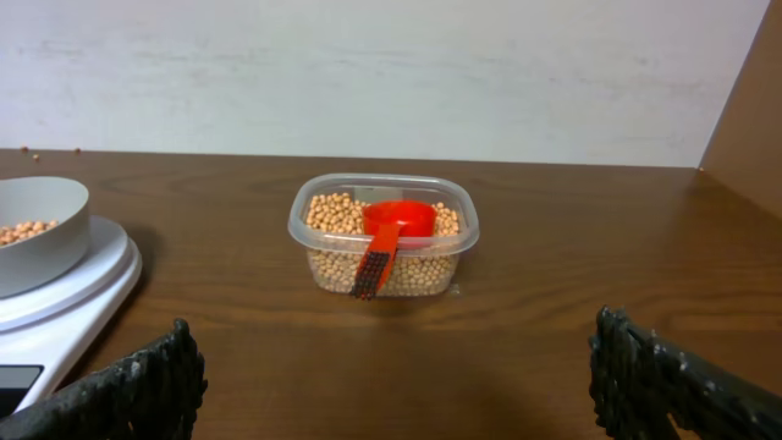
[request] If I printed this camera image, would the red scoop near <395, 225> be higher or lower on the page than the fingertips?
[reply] higher
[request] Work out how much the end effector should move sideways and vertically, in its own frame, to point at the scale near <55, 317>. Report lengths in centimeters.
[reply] left: 24.2 / down: 11.3
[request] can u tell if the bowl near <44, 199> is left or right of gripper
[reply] left
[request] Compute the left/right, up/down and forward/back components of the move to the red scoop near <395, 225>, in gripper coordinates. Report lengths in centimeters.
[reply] right: 0.5 / down: 6.4 / forward: 21.1
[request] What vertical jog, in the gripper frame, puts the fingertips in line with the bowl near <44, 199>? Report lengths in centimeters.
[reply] down: 5.5
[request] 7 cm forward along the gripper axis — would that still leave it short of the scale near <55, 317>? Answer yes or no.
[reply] yes
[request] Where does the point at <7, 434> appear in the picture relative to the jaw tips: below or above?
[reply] below
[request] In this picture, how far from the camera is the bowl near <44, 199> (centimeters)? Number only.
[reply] 33.7
